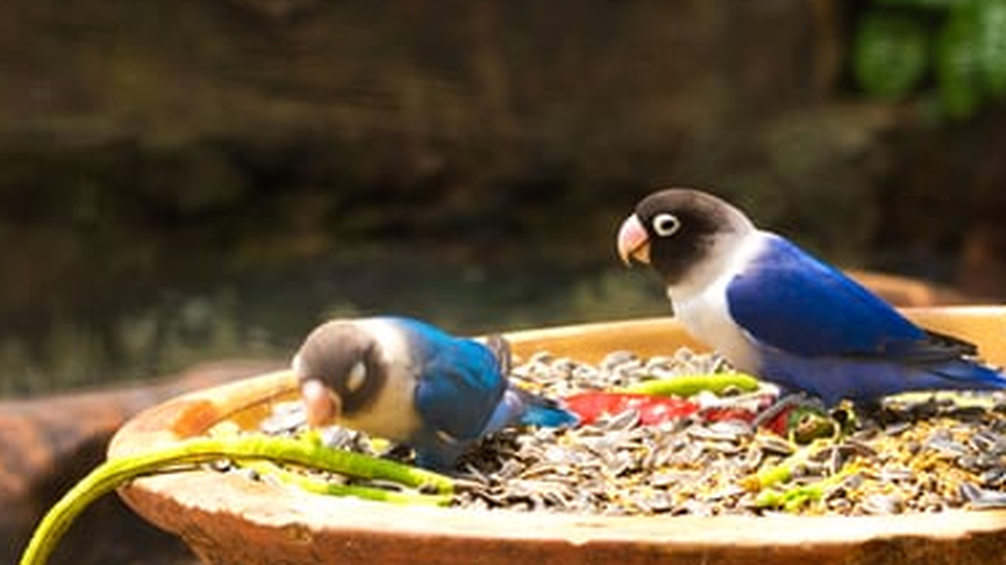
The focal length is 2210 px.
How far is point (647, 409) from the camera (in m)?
2.23
